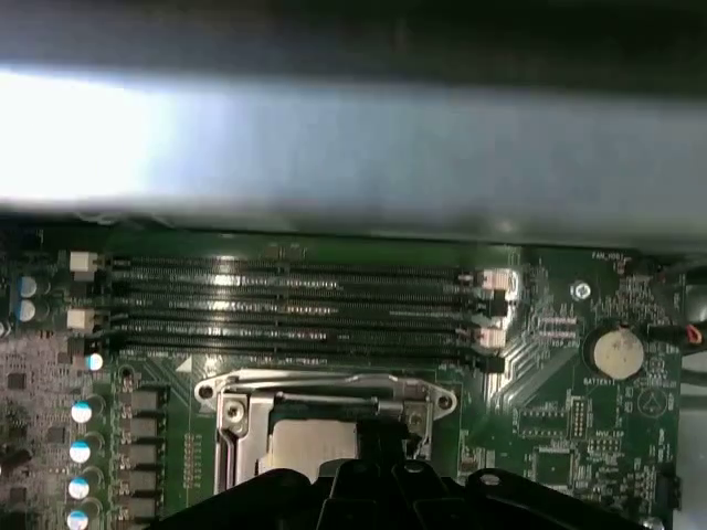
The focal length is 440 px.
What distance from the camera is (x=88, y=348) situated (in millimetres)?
158

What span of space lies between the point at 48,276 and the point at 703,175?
0.216 metres

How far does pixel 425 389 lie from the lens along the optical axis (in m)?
0.173

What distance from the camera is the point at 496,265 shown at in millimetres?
175

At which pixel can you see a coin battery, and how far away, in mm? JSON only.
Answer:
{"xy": [613, 351], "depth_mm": 170}

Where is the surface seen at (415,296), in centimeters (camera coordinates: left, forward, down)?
(-2.5, 17.3, 1.0)

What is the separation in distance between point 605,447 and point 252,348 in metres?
0.150

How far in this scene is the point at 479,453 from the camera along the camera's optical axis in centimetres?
17.7

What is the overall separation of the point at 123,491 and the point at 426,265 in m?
0.151

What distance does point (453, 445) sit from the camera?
0.176 m

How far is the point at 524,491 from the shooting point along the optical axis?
10.4 centimetres

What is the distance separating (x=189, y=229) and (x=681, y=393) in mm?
224

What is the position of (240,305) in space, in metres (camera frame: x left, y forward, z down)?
(0.044, 0.172, 0.013)

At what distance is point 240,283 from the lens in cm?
17.2

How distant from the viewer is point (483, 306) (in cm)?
16.2
